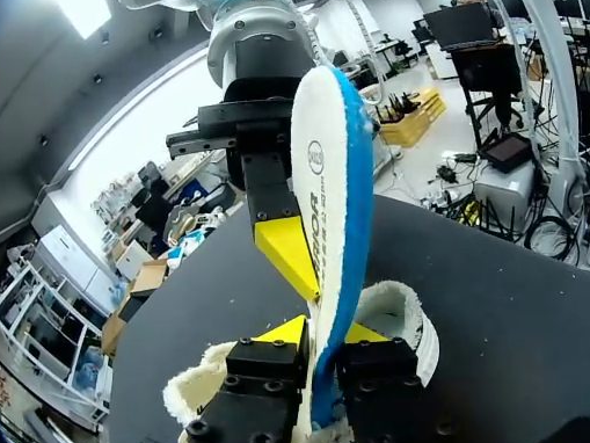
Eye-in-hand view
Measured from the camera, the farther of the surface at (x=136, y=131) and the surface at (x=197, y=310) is the surface at (x=136, y=131).
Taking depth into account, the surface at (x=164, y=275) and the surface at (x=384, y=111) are 7.2 feet apart.
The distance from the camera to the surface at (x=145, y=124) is 12.1 feet.
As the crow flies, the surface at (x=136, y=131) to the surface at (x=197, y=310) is 15.4 feet.
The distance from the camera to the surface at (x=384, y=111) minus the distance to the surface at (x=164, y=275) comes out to 2.5 feet.
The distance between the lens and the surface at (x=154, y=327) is 1.4 feet.
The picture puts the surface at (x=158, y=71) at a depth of 10.8 feet.
